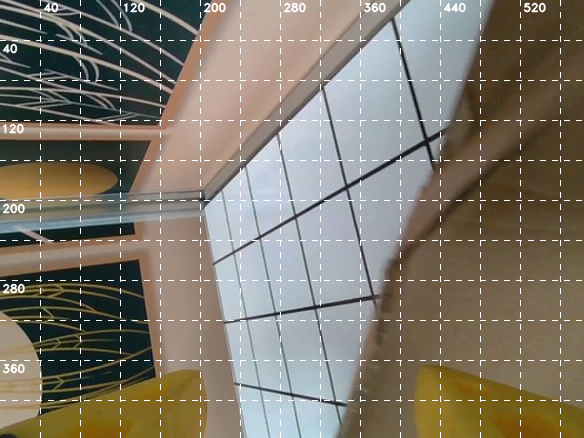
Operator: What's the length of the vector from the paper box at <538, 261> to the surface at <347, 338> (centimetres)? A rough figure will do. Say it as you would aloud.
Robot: Twenty-three centimetres
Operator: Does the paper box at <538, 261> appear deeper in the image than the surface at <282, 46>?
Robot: No
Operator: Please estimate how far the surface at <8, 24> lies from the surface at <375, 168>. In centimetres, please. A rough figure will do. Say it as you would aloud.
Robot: Twenty-nine centimetres
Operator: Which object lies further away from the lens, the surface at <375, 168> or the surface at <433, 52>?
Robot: The surface at <375, 168>
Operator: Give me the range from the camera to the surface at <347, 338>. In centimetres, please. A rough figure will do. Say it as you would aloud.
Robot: Forty centimetres
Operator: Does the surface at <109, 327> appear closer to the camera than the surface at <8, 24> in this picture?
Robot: No
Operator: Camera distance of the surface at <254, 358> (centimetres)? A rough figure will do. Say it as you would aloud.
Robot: Sixty-one centimetres
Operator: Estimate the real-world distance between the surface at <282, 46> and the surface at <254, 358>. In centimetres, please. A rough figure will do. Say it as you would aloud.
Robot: Forty-two centimetres
